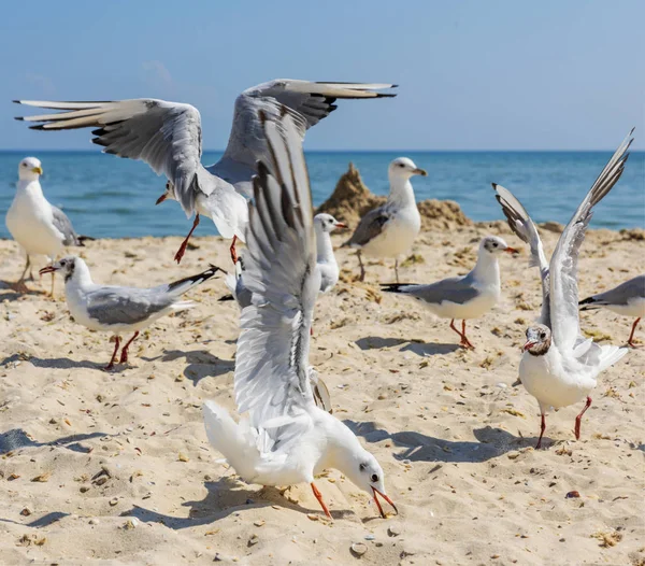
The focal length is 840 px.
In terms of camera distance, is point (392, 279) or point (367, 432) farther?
point (392, 279)

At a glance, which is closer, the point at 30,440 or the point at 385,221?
the point at 30,440

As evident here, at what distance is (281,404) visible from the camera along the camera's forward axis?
401 cm

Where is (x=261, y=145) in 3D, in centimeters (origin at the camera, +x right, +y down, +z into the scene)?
(-41, -94, 573)

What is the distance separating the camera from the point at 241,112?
574cm

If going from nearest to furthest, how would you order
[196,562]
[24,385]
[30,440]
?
[196,562] → [30,440] → [24,385]

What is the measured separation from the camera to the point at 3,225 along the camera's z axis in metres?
16.8

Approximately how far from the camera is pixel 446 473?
14.8ft

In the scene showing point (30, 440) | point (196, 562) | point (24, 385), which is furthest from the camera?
point (24, 385)

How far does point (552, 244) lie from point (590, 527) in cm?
818

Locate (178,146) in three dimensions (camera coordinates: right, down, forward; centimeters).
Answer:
(-94, -89, 548)

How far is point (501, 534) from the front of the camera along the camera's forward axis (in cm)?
372

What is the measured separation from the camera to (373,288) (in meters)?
8.79

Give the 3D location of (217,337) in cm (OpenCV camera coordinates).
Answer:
(-87, 45, 698)

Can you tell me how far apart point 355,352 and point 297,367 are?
2.75 meters

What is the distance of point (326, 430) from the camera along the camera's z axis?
4.03 m

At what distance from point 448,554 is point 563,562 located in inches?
19.0

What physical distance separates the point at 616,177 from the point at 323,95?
6.89ft

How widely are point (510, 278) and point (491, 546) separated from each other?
5.90 meters

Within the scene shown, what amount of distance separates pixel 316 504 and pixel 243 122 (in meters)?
2.76

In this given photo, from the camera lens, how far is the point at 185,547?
3.43 meters

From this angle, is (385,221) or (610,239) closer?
(385,221)

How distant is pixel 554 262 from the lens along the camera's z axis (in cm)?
525
